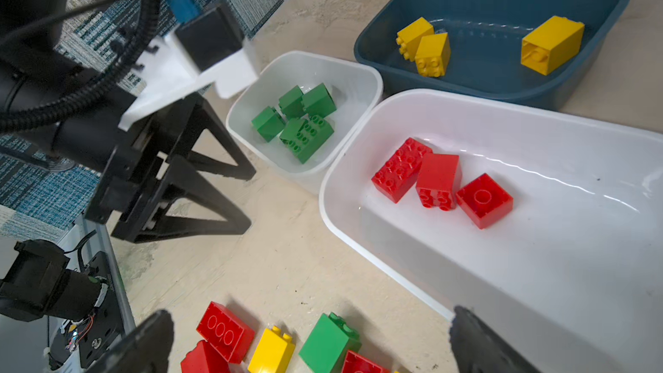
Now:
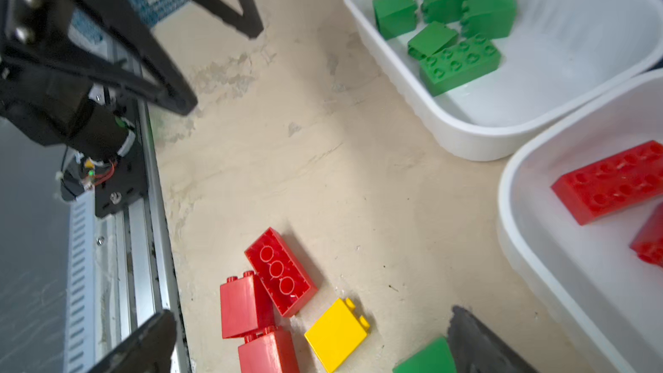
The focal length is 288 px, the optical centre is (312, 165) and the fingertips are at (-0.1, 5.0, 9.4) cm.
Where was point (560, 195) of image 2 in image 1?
[380, 190]
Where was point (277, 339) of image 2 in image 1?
out of view
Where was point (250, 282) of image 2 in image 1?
[201, 347]
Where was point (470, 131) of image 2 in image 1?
[314, 171]
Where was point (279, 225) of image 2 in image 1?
[222, 300]
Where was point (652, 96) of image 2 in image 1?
[390, 115]
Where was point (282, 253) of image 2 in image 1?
[222, 315]
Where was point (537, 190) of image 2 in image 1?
[369, 193]
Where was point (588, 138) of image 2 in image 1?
[376, 150]
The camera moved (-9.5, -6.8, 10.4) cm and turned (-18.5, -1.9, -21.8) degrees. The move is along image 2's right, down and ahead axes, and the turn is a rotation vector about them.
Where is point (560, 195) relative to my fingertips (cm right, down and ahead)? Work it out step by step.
Match in image 1: (380, 190)
Lens distortion: small
Corrected for the turn = (380, 190) rotated by (18.5, 1.9, 21.8) degrees = (394, 124)
Parallax in x = 394 − 560 = -166 px
Pixels from centre = 394 − 312 = 82 px
Depth = (focal length × move right − pixels from centre × move ahead) / parallax = (288 × (-9.5) − 82 × 10.4) / (-166) = (-2736 − 852.8) / (-166) = -3588.8 / (-166) = 21.6 cm
Right of the camera ≈ 18.7 cm
Down from the camera ≈ 2.1 cm
From the fingertips = (right, down, depth) − fingertips = (18.7, 2.1, 21.6) − (-0.1, 5.0, 9.4) = (18.8, -2.9, 12.2) cm
If I closed now, would that point be between the fingertips? no
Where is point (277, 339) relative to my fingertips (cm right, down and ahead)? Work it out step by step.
Match in image 1: out of view, so can't triangulate
Depth ≈ 21.6 cm
Right of the camera ≈ -2.6 cm
Down from the camera ≈ 12.3 cm
From the fingertips = (right, down, depth) − fingertips = (-2.6, 12.3, 21.6) − (-0.1, 5.0, 9.4) = (-2.5, 7.3, 12.2) cm
If I closed now, would that point be between the fingertips? no
